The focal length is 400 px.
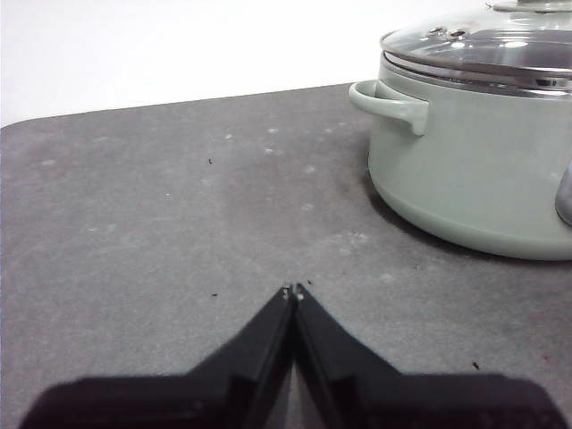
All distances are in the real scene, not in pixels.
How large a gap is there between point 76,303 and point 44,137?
418mm

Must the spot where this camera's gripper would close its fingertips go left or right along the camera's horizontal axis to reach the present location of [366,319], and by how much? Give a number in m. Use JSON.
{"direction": "right", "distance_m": 0.049}

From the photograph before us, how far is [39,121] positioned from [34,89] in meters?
0.053

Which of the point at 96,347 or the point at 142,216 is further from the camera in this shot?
the point at 142,216

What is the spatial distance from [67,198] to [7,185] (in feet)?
0.320

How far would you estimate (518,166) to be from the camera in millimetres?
257

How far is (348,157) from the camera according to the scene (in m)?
0.489

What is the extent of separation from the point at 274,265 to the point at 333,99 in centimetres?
42.7

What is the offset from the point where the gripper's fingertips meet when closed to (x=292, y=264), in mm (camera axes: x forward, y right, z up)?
(206, -1, -11)

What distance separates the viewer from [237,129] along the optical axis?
1.946 feet

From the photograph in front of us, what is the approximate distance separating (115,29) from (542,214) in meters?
0.665

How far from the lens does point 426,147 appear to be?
0.290 metres

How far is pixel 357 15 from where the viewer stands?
0.732 metres

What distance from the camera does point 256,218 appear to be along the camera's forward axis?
389 millimetres

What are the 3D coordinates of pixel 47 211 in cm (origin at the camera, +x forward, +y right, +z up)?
(42.1, -25.3, 0.3)

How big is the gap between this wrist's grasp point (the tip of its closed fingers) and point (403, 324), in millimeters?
170

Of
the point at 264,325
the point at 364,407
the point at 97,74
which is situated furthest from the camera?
the point at 97,74

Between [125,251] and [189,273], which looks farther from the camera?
[125,251]

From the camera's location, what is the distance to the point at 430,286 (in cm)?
29.9

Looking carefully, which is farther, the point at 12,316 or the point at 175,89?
the point at 175,89

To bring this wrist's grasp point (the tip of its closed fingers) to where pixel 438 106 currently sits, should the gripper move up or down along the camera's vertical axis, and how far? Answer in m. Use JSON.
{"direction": "up", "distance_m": 0.102}

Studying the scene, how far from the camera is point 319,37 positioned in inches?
29.02

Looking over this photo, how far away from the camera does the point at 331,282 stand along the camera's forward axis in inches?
12.12

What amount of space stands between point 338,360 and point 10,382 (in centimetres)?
25.6

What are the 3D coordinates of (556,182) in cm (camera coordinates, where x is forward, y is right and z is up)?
(25.5, 16.5, 2.0)

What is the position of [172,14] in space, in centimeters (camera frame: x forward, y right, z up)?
(66.7, -19.7, 32.7)

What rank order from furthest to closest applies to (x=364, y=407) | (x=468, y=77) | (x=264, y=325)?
(x=468, y=77) > (x=264, y=325) > (x=364, y=407)
